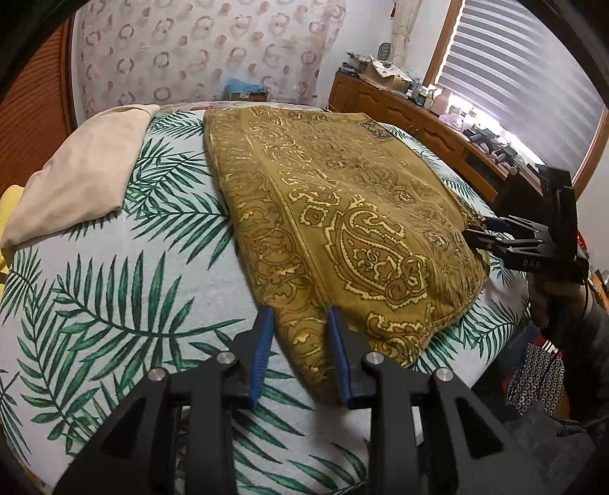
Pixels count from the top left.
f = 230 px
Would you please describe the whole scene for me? A bed with a white cover printed with green leaves fills much of the view, with a golden-brown patterned fabric spread over it and a plain beige cloth on the left. Behind it are a padded-looking patterned headboard or panel and a wooden counter cluttered with small items beneath a window with a striped blind. Black gripper fingers with blue tips reach in from the bottom, and a hand holds another black gripper device on the right.
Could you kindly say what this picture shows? It shows a bedroom in which two black gripper devices are positioned at a bed with a patterned golden-brown cloth on it.
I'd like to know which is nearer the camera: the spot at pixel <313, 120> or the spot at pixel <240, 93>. The spot at pixel <313, 120>
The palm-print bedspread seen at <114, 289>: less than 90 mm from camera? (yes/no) No
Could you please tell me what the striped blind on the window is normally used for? It is normally used to control how much light comes in through the window and to give privacy.
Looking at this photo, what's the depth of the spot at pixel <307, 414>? 98 mm
